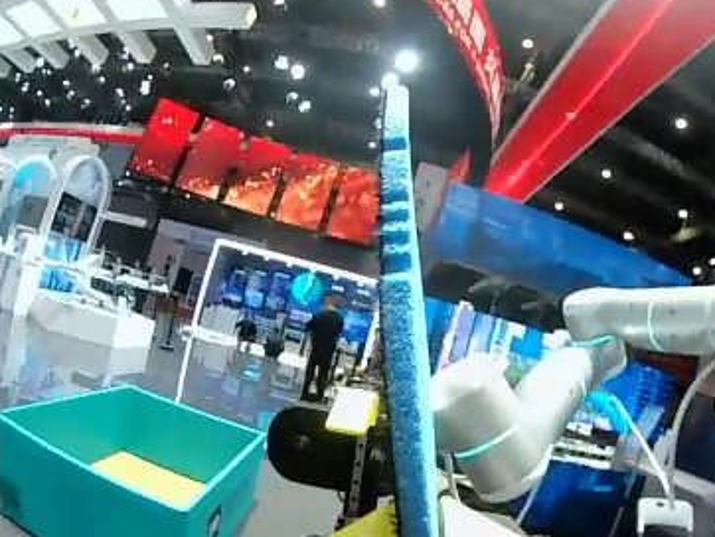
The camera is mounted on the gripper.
In this picture, how far from the camera is point (504, 145)? Answer in metres. Round it. -> 5.6
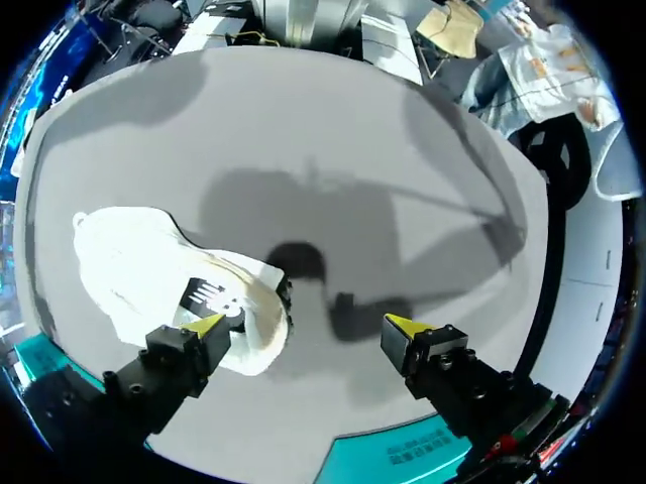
In this picture, how far from the camera is point (342, 107)? Answer in metres. Round it. -> 0.2
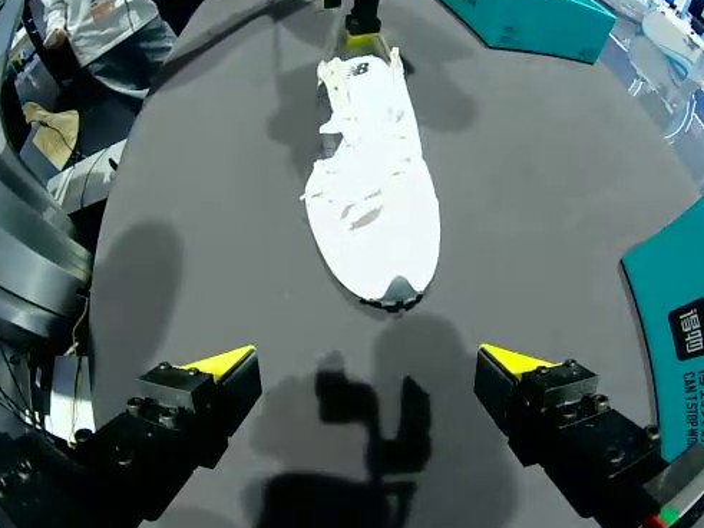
In this picture, how far from the camera is the shoe at pixel (370, 185)? Answer in metres. Round it. -> 0.2
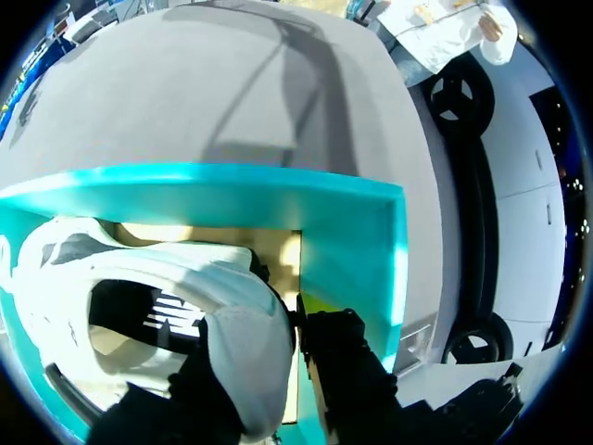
In this picture, how far from the camera is the box wall at pixel (352, 241)? Answer in metres. Round it. -> 0.1
